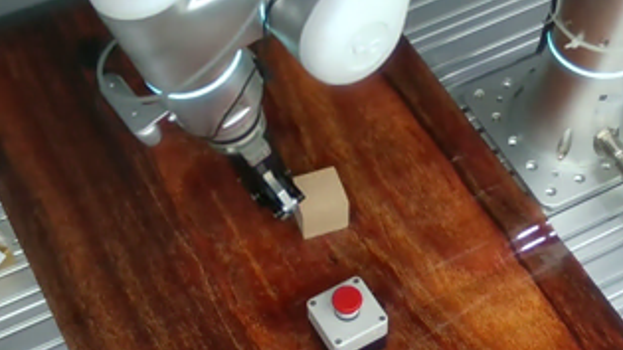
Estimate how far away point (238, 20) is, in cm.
78.1
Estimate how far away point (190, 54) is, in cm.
79.3
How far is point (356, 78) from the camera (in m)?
0.78
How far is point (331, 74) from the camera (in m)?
0.76
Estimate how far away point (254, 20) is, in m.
0.78
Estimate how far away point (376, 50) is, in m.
0.76
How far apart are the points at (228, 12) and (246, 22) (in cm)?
2.0
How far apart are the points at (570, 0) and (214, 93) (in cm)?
43.8
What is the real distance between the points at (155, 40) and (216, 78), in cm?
7.8
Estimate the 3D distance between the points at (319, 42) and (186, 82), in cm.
15.4
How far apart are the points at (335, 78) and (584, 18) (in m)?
0.40
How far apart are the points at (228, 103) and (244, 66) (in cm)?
4.0
